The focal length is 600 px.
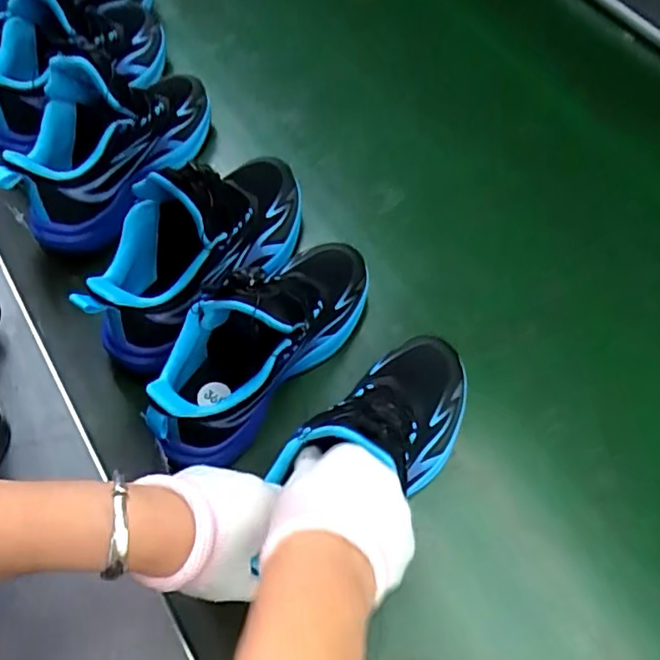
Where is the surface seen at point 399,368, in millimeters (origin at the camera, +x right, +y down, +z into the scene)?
(53, 29, 456)

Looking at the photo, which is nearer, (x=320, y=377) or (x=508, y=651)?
(x=508, y=651)

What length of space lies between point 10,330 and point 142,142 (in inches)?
7.97

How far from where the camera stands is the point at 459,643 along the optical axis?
42.8 centimetres

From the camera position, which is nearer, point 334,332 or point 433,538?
point 433,538

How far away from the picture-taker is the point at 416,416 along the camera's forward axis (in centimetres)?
44.6

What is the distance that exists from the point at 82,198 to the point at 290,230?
189 mm

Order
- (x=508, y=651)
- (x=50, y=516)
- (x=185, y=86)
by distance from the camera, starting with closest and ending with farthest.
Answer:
(x=50, y=516) < (x=508, y=651) < (x=185, y=86)

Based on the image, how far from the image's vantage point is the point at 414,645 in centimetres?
42.7

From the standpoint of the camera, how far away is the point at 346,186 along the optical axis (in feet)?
1.989

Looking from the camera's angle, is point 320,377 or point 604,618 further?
point 320,377

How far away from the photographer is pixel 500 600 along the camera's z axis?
44.0 centimetres

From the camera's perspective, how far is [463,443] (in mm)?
495

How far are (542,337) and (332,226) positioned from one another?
231mm

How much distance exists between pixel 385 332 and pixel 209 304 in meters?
0.180

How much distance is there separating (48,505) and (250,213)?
11.81 inches

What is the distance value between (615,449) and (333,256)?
0.941ft

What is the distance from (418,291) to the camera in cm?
56.0

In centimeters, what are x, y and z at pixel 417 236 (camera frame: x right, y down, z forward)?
(8.8, -9.4, 60.4)

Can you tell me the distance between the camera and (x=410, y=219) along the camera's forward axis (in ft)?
1.986

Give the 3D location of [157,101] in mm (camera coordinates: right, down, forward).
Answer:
(-164, -218, 573)

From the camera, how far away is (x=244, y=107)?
0.665m

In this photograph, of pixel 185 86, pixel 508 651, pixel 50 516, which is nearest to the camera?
pixel 50 516
